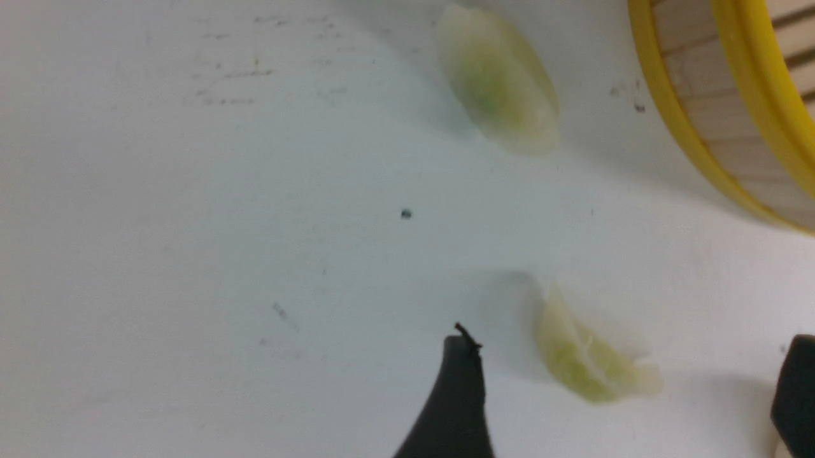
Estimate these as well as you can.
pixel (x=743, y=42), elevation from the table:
0.058 metres
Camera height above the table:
0.228 metres
